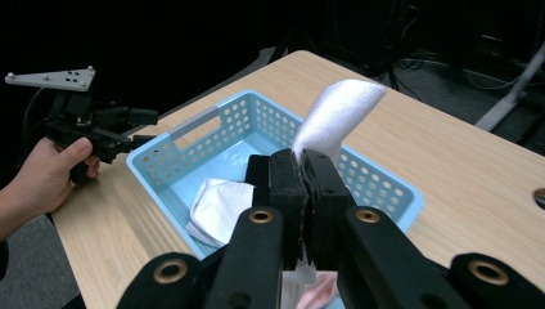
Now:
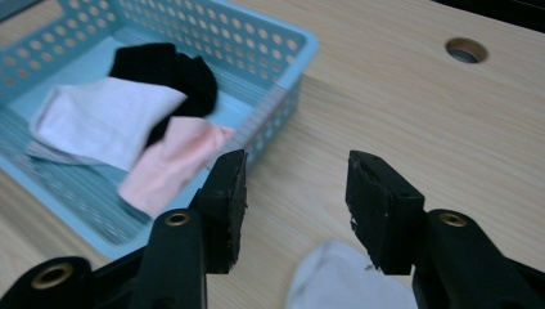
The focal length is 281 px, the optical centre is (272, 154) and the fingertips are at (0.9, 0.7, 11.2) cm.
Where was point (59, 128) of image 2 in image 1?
[209, 216]
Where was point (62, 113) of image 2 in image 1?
[212, 205]
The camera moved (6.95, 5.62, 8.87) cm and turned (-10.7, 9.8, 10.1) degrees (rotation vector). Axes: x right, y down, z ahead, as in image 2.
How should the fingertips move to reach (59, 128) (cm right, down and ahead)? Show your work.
Match in image 1: (209, 216)
Lens distortion: small
With the camera's turn undone = (209, 216) rotated by (10.7, -9.8, -10.1) degrees = (166, 179)
Parallax in x = 166 - 59 = 107 px
Pixels from centre = 166 - 272 = -106 px
Depth = (focal length * move right - pixels from centre * move ahead) / parallax = (281 * 6.95 - (-106) * 8.87) / 107 = (1952.95 - (-940.22)) / 107 = 2893.17 / 107 = 27.0 cm
Right of the camera: about -20.7 cm
Down from the camera: about -2.5 cm
From the fingertips = (right, down, depth) - fingertips = (-20.7, -2.5, 27.0) - (0.9, 0.7, 11.2) = (-21.6, -3.2, 15.8) cm
Is that point where the fingertips would close? no
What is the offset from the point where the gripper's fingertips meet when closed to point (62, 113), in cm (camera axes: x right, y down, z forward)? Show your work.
Match in image 1: (212, 205)
Lens distortion: small
With the camera's turn undone = (212, 205) rotated by (10.7, -9.8, -10.1) degrees = (167, 168)
Parallax in x = 167 - 62 = 105 px
Pixels from centre = 167 - 272 = -105 px
Depth = (focal length * move right - pixels from centre * move ahead) / parallax = (281 * 6.95 - (-105) * 8.87) / 105 = (1952.95 - (-931.35)) / 105 = 2884.3 / 105 = 27.5 cm
Right of the camera: about -20.8 cm
Down from the camera: about -4.0 cm
From the fingertips = (right, down, depth) - fingertips = (-20.8, -4.0, 27.5) - (0.9, 0.7, 11.2) = (-21.7, -4.7, 16.3) cm
Is that point where the fingertips would close? no
